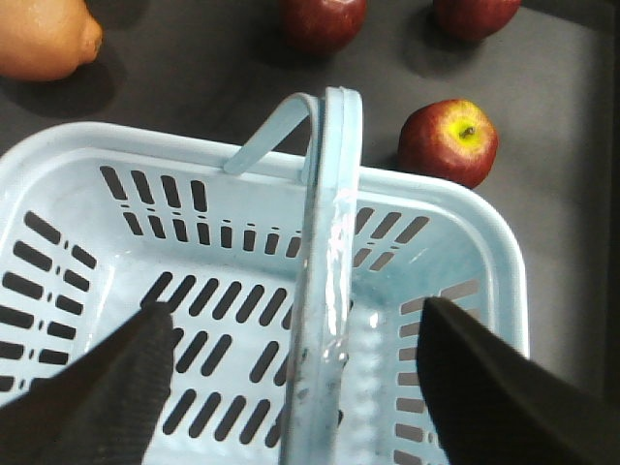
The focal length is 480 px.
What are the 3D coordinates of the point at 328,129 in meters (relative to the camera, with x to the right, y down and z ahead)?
(0.009, -0.025, 0.144)

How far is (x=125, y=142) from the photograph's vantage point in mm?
252

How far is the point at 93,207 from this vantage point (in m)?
0.294

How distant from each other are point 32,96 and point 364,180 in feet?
1.054

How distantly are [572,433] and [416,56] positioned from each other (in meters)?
0.474

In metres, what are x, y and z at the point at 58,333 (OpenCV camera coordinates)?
(-0.155, 0.078, 0.312)

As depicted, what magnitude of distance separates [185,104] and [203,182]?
0.660 ft

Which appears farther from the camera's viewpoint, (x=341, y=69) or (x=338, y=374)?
(x=341, y=69)

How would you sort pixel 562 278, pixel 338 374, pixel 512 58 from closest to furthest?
pixel 338 374 < pixel 562 278 < pixel 512 58

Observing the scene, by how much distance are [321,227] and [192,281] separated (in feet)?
0.872

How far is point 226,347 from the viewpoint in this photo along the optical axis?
364mm

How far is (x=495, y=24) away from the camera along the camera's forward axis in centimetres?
44.6

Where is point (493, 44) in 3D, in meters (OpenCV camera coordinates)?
(0.205, -0.179, 0.506)

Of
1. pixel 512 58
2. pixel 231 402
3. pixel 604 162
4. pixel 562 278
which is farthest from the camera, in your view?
pixel 512 58

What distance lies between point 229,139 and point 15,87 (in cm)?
18.8

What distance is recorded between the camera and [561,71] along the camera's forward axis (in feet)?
1.652

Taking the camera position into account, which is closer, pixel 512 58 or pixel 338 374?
pixel 338 374

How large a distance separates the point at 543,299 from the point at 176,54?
15.74 inches

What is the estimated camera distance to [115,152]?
254 mm

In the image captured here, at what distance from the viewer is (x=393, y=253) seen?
0.314 metres

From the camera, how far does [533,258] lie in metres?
0.426

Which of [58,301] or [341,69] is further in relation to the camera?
[341,69]

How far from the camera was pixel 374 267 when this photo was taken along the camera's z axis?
1.121 feet
